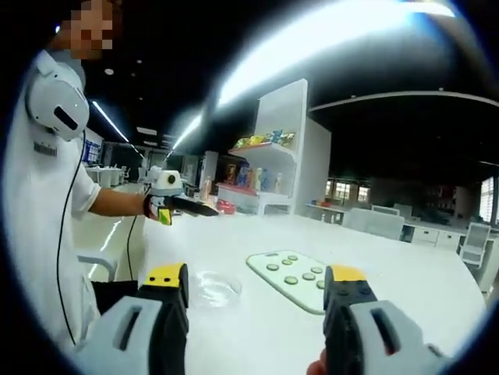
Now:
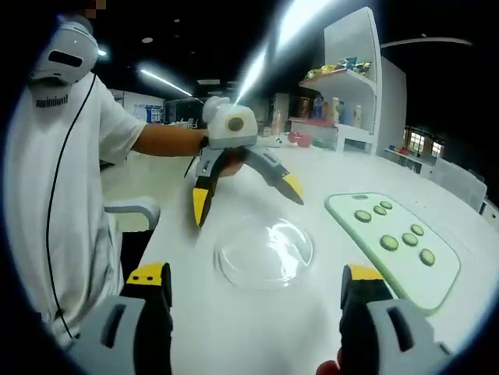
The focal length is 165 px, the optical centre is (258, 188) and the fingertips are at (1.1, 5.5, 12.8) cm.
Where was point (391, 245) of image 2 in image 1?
[292, 282]
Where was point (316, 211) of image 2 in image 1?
[238, 266]
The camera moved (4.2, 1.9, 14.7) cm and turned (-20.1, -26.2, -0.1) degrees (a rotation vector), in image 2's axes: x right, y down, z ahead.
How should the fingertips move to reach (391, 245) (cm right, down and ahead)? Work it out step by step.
Match in image 1: (292, 282)
Lens distortion: too large to triangulate
Depth by eye ≈ 15.8 cm
Right of the camera ≈ 18.0 cm
Down from the camera ≈ 7.8 cm
From the fingertips = (right, down, depth) − fingertips = (18.0, 7.8, 15.8) − (1.1, 5.5, 12.8) = (16.9, 2.3, 3.0) cm
Between the fingers? no
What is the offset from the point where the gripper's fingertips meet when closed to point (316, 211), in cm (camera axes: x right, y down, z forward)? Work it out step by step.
Match in image 1: (238, 266)
Lens distortion: small
With the camera's turn undone = (238, 266) rotated by (20.1, 26.2, 0.1) degrees = (315, 204)
Parallax in y = 204 − 211 = -7 px, too small to triangulate
Depth by eye ≈ 26.2 cm
Right of the camera ≈ 9.7 cm
Down from the camera ≈ 3.9 cm
From the fingertips = (right, down, depth) − fingertips = (9.7, 3.9, 26.2) − (1.1, 5.5, 12.8) = (8.6, -1.6, 13.4) cm
Between the fingers? no
